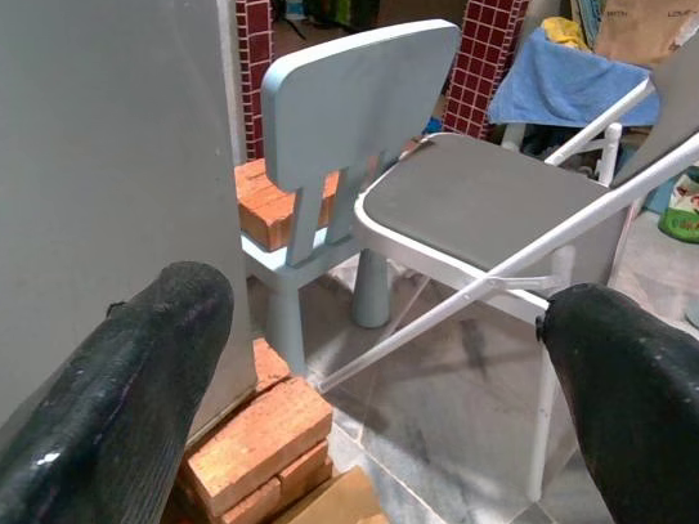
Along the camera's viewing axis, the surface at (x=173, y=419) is 7.6 cm out.
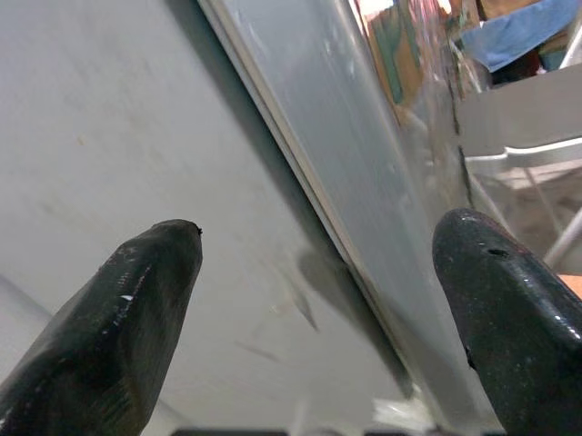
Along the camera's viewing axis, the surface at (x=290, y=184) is 13.6 cm out.
